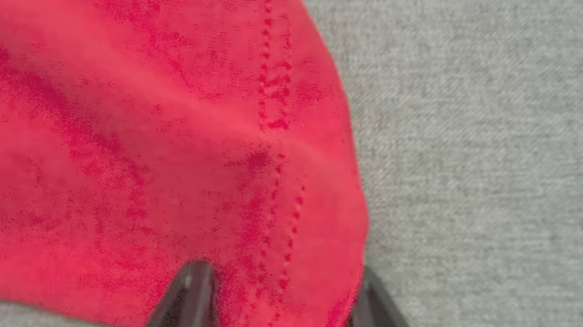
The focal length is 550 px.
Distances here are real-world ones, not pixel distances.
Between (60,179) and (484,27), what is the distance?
10.1cm

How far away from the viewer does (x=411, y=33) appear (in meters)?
0.134

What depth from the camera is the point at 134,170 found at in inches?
4.11

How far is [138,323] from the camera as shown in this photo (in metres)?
0.097

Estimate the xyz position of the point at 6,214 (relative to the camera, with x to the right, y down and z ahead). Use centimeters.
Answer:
(-5.5, 1.0, 10.2)

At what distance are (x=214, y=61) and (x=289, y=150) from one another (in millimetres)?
27

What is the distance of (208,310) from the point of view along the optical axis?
8.9 centimetres

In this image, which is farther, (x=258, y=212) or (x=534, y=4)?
(x=534, y=4)

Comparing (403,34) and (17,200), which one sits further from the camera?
(403,34)

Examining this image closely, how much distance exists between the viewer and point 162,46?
11.5 centimetres

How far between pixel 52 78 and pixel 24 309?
1.76 inches

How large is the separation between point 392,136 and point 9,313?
8.3 centimetres

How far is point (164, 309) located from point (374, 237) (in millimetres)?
41

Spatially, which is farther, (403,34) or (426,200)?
(403,34)

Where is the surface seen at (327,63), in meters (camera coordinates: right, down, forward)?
(0.007, -0.020, 0.118)

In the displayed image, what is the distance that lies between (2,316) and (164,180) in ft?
0.131

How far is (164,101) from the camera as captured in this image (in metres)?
0.103

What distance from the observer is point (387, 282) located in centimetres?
9.8

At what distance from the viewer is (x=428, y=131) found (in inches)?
4.61

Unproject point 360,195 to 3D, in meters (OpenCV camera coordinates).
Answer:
(0.013, 0.006, 0.101)

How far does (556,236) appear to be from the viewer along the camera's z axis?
103mm
